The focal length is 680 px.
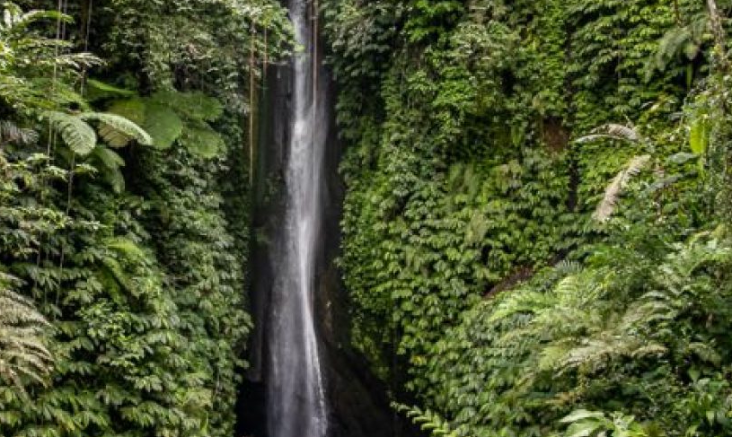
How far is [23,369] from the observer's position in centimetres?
422

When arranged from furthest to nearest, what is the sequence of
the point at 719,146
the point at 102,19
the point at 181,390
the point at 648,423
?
the point at 102,19, the point at 181,390, the point at 719,146, the point at 648,423

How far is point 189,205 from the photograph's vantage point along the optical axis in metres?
9.64

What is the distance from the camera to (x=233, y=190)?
12392 mm

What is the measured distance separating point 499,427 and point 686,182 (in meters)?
3.15

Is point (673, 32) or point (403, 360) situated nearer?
point (673, 32)

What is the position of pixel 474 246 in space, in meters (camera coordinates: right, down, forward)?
(1.55, 0.40, 10.04)

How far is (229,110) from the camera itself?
11763 millimetres

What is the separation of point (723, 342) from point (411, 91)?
253 inches

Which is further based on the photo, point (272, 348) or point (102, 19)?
point (272, 348)

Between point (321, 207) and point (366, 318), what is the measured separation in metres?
2.82

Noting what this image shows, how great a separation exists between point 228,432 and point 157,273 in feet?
9.95

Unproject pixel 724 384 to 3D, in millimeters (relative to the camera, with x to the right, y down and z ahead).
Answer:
(2700, 1255, 5442)

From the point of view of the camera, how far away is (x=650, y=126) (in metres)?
8.09

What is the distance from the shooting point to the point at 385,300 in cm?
1082

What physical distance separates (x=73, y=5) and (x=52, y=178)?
3.22 meters

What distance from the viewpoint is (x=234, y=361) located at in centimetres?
1014

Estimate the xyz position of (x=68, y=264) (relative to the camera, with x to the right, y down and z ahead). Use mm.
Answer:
(-3142, 485, 7025)

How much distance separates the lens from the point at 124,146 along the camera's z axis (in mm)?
8561

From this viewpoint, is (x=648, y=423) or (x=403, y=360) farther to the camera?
(x=403, y=360)

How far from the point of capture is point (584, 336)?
6346mm

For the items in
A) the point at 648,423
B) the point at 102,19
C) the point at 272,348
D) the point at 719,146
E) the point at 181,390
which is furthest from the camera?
the point at 272,348

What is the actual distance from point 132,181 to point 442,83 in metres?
4.89
